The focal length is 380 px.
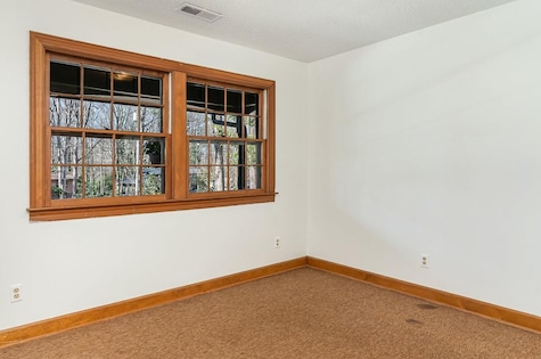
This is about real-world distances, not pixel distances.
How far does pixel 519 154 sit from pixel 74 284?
3.79 meters

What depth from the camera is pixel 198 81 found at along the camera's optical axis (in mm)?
3906

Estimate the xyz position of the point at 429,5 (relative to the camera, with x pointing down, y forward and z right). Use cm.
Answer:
(-147, 319, 133)

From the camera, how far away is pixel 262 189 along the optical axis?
453 centimetres

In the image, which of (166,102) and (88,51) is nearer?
(88,51)

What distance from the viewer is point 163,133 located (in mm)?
3602

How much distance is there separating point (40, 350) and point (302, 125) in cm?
360

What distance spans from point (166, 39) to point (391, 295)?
3.36 metres

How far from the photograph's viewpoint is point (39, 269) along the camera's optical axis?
2819mm

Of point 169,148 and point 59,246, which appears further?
point 169,148

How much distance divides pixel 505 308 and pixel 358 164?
6.25ft

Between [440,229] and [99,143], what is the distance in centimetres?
325

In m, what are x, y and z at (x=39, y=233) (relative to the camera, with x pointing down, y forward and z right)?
(0.41, 2.81, -1.78)

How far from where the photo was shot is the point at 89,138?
3.16 m

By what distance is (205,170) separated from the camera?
405cm

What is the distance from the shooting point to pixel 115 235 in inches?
127

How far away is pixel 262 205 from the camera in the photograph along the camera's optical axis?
4.46 m

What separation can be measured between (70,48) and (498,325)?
13.6 feet

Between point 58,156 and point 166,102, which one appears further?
point 166,102

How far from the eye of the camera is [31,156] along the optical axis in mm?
2741

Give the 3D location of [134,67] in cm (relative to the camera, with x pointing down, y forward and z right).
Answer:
(-104, 339, -126)
